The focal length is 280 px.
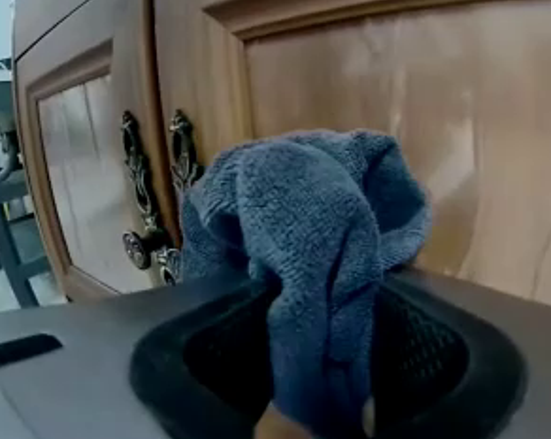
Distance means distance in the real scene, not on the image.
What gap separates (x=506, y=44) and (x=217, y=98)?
116mm

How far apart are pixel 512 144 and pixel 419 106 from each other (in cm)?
3.6

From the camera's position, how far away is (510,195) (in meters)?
0.080

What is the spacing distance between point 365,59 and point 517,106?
5.7 centimetres

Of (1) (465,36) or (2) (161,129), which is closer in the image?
(1) (465,36)

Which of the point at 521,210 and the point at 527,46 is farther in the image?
the point at 521,210

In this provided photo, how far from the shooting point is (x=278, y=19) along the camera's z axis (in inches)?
3.60

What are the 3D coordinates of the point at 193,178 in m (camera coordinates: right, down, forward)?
(-0.039, -0.018, 0.137)

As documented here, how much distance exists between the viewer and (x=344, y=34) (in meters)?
0.085

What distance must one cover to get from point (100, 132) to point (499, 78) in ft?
0.760

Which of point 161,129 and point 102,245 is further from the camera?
point 102,245

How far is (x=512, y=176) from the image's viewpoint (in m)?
0.077

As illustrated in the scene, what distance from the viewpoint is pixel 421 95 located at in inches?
3.19

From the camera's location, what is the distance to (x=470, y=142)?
0.261ft

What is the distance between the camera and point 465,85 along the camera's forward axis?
0.072 metres

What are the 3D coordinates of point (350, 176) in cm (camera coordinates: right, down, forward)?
(2.5, -1.4, 9.2)

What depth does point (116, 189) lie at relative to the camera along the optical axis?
19.8cm

